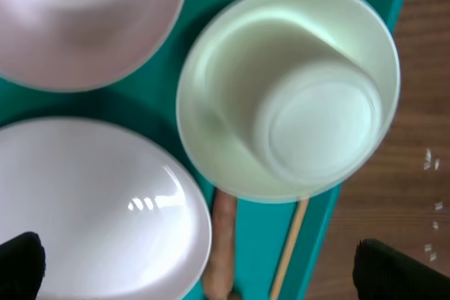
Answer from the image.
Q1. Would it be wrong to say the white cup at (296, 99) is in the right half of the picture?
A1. no

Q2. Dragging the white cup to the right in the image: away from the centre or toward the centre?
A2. away from the centre

